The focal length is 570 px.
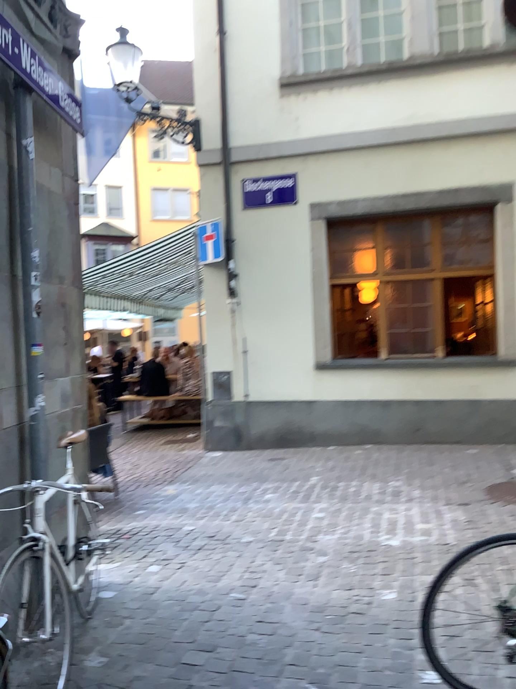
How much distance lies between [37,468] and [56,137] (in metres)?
1.81

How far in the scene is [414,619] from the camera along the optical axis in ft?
9.19

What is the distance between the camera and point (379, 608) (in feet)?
9.51

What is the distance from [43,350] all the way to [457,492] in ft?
12.1

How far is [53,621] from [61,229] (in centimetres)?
206

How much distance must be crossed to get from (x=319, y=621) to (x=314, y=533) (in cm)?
138

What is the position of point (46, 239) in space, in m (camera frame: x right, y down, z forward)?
(-1.14, -0.52, 3.07)

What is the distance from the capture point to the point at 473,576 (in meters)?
3.19

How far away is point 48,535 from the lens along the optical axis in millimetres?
2236

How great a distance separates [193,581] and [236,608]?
46cm

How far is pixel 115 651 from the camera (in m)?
2.59

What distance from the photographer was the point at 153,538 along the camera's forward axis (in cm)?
424

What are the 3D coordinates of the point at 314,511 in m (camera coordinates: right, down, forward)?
(0.48, 1.44, 4.72)

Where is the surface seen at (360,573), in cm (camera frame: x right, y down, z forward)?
(61, 139, 336)

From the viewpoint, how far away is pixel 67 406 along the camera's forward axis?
318cm

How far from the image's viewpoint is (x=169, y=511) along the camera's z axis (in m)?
4.98

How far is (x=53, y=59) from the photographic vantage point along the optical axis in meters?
3.27
